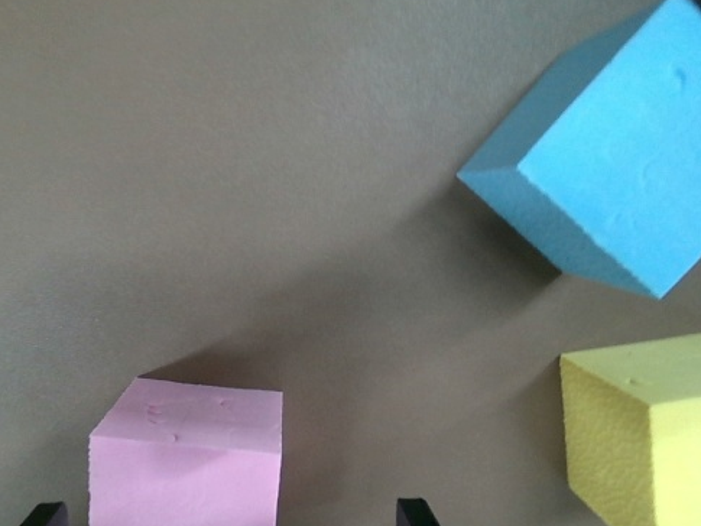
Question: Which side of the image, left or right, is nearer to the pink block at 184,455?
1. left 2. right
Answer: 1

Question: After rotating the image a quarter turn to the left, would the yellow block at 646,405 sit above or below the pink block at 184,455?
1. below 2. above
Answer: 2

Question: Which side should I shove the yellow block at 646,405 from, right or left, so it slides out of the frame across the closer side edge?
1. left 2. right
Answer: 1

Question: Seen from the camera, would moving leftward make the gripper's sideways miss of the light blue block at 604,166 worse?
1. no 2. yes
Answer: 2

